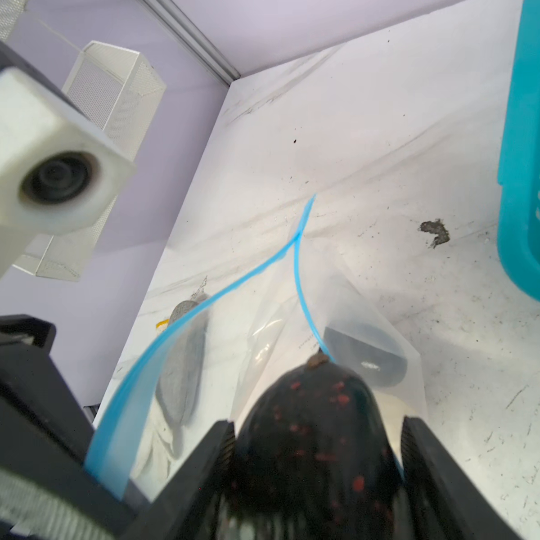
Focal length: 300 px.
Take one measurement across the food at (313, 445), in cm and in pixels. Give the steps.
True size: about 3.9 cm
Edge pixels: (235, 443), (390, 447)
Apparent size = sqrt((390 - 235)^2 + (447 - 443)^2) = 155 px
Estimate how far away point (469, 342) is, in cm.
24.6
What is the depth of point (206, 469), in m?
0.072
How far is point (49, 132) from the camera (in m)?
0.073
